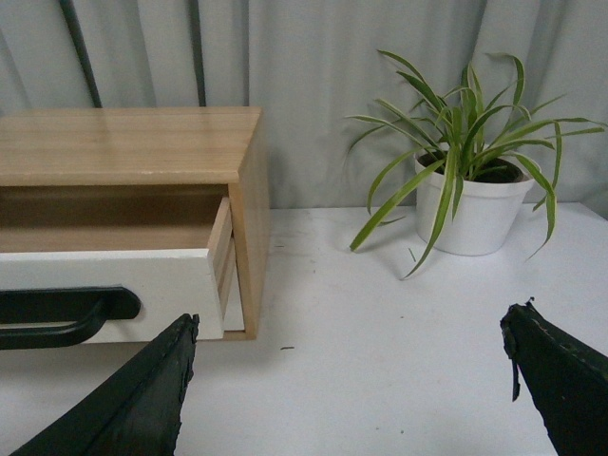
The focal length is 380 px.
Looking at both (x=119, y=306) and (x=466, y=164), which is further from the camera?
(x=466, y=164)

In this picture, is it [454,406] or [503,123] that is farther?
[503,123]

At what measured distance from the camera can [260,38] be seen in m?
0.547

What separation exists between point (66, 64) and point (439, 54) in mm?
567

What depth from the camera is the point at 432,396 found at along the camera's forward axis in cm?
37.7

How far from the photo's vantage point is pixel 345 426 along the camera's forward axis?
352 mm

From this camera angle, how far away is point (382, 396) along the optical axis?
378 mm

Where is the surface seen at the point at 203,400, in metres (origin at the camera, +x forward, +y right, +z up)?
(0.375, -0.100, -0.167)

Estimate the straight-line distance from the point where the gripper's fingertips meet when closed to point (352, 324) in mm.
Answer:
380

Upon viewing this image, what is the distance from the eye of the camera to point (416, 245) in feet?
2.022

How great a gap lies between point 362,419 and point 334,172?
43.7 cm

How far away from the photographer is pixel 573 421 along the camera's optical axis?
78 mm

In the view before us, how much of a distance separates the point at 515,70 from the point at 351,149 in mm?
276

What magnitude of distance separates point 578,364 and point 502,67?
2.040 ft

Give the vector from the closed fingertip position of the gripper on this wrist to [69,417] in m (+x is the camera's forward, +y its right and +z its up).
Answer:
(-0.035, -0.049, -0.010)

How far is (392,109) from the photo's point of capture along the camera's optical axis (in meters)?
0.606

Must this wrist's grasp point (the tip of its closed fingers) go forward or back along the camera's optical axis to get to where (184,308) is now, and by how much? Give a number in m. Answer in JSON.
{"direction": "forward", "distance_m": 0.163}

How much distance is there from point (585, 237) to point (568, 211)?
0.314ft

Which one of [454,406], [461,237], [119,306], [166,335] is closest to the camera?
[166,335]

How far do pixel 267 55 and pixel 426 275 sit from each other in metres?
0.403

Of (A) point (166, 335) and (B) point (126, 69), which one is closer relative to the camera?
(A) point (166, 335)

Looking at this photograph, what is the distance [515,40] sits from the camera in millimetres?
553

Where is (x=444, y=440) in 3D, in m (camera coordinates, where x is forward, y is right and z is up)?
(0.339, 0.126, -0.188)

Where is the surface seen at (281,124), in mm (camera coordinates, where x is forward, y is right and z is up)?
(631, -38, 180)

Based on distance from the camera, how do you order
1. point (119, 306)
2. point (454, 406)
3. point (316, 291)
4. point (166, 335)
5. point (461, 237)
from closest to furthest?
point (166, 335), point (119, 306), point (454, 406), point (316, 291), point (461, 237)

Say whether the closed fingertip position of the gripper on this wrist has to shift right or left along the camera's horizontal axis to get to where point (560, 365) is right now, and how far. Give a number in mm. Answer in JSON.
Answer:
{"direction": "right", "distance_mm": 47}

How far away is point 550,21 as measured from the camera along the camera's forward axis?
0.555 meters
